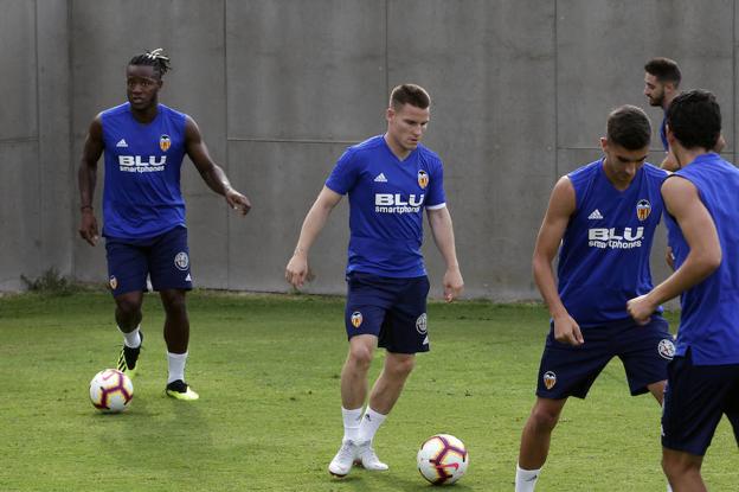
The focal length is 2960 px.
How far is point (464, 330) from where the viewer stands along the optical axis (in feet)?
88.0

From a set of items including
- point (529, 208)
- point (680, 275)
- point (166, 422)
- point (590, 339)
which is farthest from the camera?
point (529, 208)

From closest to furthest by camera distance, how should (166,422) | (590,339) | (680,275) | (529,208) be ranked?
(680,275), (590,339), (166,422), (529,208)

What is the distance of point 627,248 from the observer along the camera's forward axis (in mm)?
13758

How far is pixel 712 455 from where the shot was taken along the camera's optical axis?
16.9 m

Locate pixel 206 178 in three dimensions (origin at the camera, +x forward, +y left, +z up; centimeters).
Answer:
(2066, 114, 47)

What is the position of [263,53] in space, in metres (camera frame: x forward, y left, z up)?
(30.66, 1.10, 1.99)

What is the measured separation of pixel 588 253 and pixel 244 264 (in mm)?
17617

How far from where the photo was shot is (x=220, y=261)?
3128 centimetres

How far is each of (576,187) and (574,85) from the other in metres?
15.7

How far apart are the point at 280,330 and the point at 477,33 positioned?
4.19 m

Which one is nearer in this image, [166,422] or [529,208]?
[166,422]

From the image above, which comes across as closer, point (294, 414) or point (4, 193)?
point (294, 414)

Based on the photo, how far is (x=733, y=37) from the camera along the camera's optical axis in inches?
1108

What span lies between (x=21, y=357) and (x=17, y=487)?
9.10m

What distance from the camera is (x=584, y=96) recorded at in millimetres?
28984

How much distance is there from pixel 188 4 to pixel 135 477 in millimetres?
15611

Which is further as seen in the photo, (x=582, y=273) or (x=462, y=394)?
(x=462, y=394)

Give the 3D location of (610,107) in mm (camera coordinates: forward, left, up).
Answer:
(28812, -2347, 1349)

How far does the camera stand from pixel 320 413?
64.4 feet

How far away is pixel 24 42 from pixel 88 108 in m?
1.32

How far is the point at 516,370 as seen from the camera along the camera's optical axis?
899 inches

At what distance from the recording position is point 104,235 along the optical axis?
2075 cm
